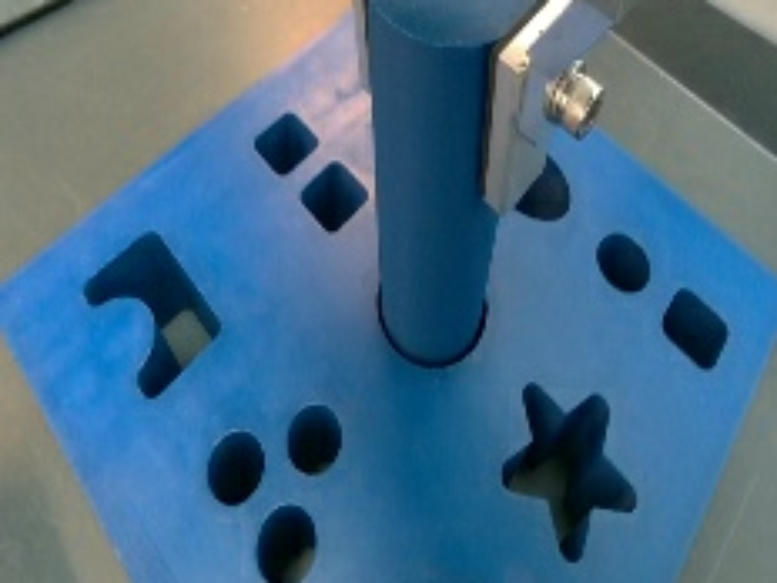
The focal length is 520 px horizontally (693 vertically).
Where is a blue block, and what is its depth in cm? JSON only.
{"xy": [189, 413], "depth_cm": 18.0}
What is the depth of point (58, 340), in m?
0.19
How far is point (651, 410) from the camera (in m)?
0.19
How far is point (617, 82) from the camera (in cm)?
35.2
